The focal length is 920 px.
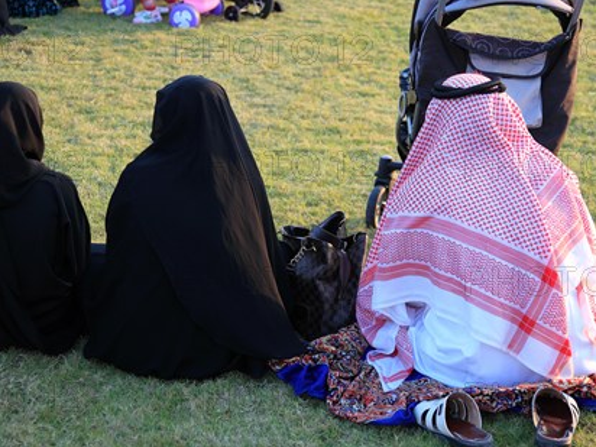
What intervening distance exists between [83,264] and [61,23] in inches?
201

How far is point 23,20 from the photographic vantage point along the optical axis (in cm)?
861

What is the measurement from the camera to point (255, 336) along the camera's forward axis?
3772 mm

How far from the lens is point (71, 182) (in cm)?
399

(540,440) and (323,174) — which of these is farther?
(323,174)

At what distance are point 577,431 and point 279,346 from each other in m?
1.22

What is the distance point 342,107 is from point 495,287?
12.0 ft

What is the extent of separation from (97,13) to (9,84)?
5449 mm

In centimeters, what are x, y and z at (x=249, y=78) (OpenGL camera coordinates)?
(-40, 118, -755)

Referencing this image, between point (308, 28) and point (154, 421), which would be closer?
point (154, 421)

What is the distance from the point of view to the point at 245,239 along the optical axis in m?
3.77

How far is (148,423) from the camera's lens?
360 cm

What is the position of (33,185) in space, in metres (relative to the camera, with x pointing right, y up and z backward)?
(-1.09, 0.16, -3.84)

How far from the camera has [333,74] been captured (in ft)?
25.3

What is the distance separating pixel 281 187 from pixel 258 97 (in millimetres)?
1659

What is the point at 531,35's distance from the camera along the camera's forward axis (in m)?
8.76

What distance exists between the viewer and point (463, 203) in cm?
366

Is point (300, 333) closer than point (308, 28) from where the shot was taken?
Yes

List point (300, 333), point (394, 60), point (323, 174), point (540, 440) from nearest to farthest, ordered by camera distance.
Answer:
point (540, 440) → point (300, 333) → point (323, 174) → point (394, 60)

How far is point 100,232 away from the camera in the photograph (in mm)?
5190

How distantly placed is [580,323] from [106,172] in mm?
3245

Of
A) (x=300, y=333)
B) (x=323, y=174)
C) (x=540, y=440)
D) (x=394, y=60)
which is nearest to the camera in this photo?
(x=540, y=440)

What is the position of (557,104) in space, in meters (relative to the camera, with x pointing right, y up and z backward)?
(1.28, 0.58, -4.52)
